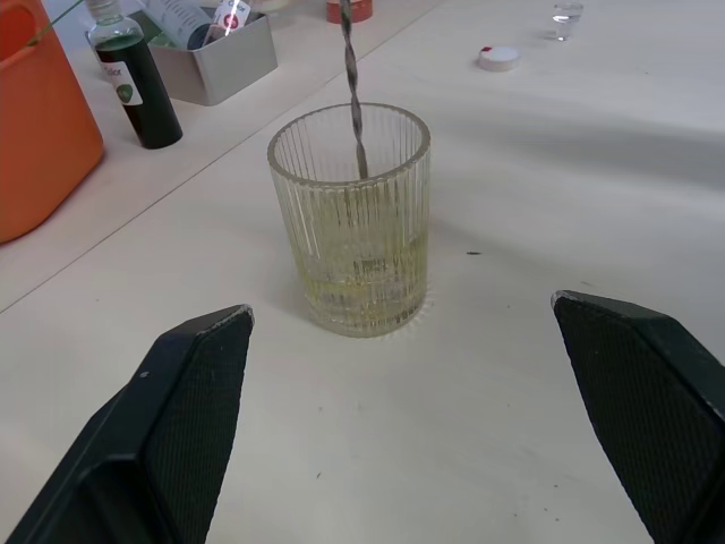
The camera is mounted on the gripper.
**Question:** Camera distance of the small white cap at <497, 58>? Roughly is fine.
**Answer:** About 43 cm.

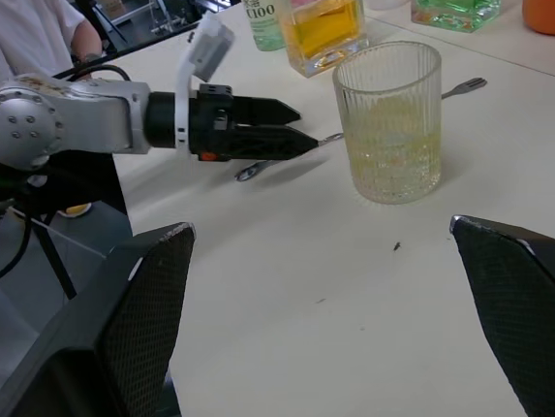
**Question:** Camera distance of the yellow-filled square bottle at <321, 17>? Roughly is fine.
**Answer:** About 42 cm.

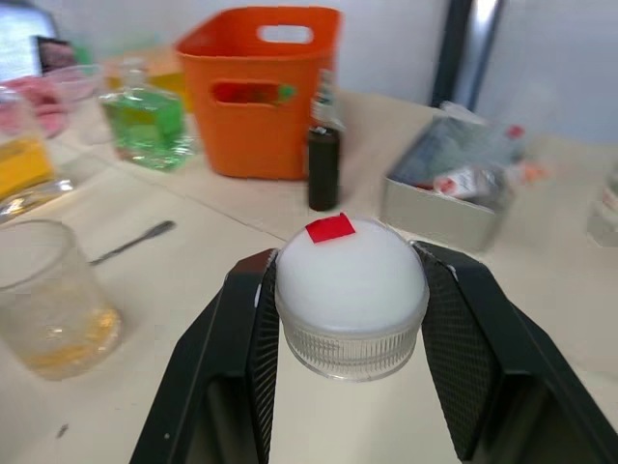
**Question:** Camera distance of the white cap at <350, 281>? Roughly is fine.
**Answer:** About 8 cm.

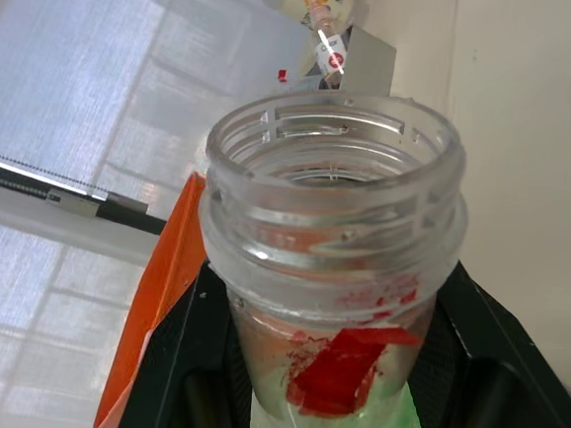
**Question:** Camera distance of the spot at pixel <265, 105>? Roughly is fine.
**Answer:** About 7 cm.

